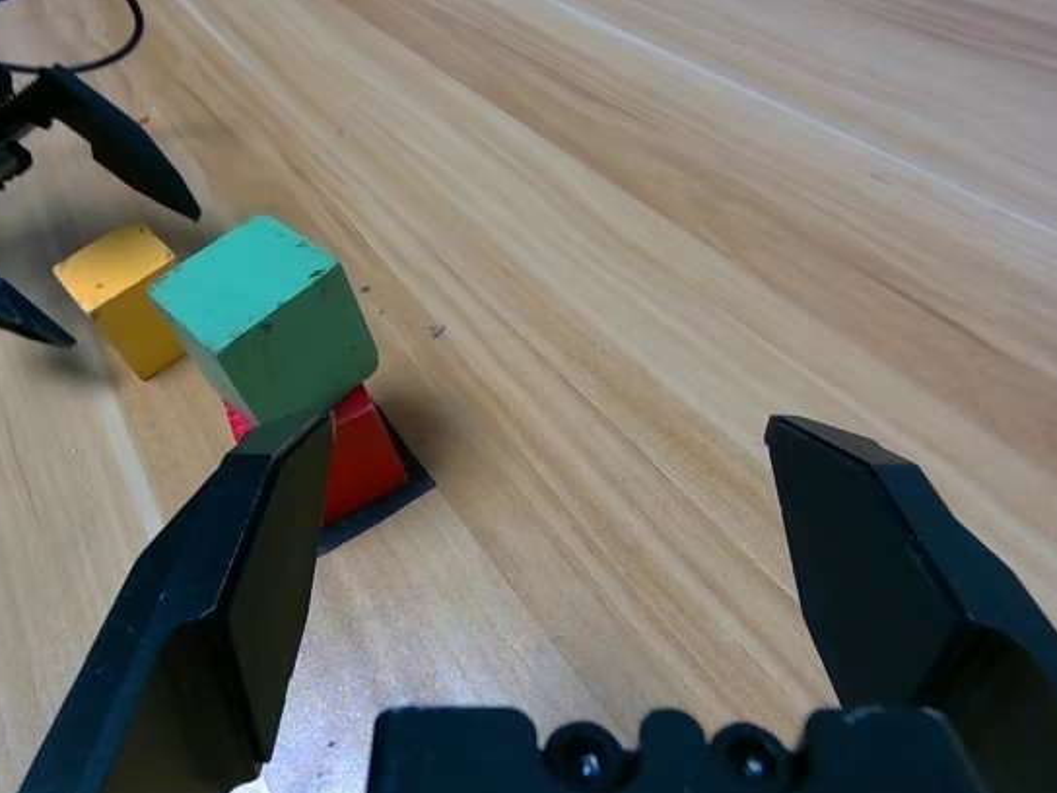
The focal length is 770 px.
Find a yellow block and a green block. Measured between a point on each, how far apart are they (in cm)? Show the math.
Yellow block: at (105, 276), depth ≈ 28.4 cm
Green block: at (261, 310), depth ≈ 18.8 cm
Offset across the image ≈ 8.9 cm
Depth offset = 28.4 − 18.8 = 9.6 cm
Straight-line distance = √(offset across the image² + depth offset²) = √(8.9² + 9.6²) = 13.1 cm
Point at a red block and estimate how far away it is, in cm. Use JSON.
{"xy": [366, 469], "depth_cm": 23.2}
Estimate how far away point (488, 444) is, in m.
0.251
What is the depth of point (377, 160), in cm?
37.2
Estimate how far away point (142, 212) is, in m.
0.381
